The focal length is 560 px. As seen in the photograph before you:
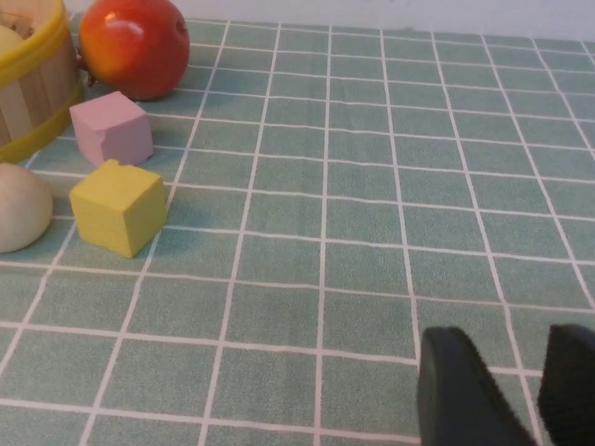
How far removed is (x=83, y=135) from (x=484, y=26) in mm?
386

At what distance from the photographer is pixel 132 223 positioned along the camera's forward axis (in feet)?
0.97

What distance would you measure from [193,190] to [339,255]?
0.10m

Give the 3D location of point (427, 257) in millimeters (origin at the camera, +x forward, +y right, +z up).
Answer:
(324, 74, -20)

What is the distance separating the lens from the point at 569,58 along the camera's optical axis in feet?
1.72

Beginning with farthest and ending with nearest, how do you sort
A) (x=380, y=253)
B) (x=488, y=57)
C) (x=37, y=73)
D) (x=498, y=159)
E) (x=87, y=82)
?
(x=488, y=57) > (x=87, y=82) > (x=498, y=159) > (x=37, y=73) > (x=380, y=253)

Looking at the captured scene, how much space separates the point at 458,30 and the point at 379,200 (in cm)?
27.2

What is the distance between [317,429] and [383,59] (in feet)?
1.17

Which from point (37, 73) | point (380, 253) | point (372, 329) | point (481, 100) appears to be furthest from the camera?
point (481, 100)

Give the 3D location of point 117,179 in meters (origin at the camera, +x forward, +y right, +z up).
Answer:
(0.302, -0.097, 0.023)

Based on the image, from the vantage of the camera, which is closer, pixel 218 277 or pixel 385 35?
pixel 218 277

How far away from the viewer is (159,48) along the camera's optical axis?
38.5 centimetres

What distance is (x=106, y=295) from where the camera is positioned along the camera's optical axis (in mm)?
287

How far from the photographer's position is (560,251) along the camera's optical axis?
0.34 metres

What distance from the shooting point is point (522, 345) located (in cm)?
28.2

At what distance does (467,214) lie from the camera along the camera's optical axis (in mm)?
354

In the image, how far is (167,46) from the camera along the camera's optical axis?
0.39 meters

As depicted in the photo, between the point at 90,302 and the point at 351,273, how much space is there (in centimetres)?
13.8

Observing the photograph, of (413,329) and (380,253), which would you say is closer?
(413,329)

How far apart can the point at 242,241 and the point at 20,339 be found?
0.409 ft

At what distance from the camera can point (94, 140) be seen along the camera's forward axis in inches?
13.56

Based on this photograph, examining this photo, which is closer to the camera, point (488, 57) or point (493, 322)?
point (493, 322)

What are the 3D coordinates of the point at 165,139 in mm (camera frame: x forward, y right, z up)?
(393, -93, 59)
